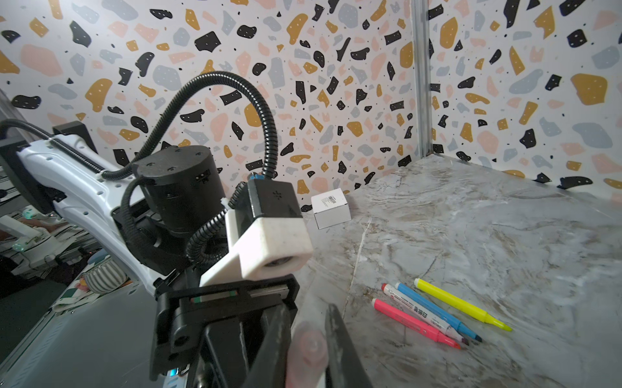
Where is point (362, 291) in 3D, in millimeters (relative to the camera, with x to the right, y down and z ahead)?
(102, 168, 397)

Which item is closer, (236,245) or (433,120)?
(236,245)

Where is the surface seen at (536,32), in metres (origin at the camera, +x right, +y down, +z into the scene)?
(0.457, -0.297, 0.432)

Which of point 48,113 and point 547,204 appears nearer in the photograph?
point 547,204

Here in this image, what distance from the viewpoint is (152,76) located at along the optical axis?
521mm

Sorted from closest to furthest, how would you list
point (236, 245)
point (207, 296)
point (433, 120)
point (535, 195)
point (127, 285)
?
1. point (236, 245)
2. point (207, 296)
3. point (535, 195)
4. point (127, 285)
5. point (433, 120)

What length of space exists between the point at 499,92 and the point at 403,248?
1.428 feet

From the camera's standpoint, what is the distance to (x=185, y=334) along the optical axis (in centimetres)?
12.6

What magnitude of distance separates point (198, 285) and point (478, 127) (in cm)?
74.8

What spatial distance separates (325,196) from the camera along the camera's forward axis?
2.037ft

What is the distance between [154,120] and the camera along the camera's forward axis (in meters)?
0.550

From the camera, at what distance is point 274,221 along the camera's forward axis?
0.113 m

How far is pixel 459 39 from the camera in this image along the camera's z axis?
568 mm

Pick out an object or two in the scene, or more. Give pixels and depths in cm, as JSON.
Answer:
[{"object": "yellow pen", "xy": [460, 304], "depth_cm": 32.1}, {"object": "white printed pen", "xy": [421, 311], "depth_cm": 32.6}]

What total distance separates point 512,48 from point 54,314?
1323mm

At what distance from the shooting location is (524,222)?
0.417 meters

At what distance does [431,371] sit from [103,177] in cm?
46.2

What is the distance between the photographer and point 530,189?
1.587 ft
